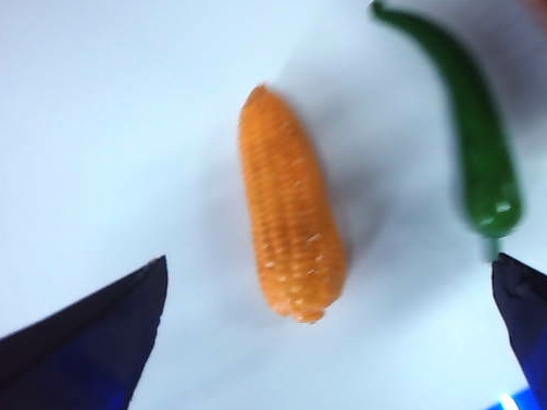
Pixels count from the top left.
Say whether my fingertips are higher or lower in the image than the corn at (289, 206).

lower

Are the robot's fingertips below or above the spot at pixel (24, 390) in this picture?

above

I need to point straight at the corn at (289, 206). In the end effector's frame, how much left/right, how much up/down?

0.9 in to the left and 1.4 in down

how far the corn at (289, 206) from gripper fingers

5.0 in

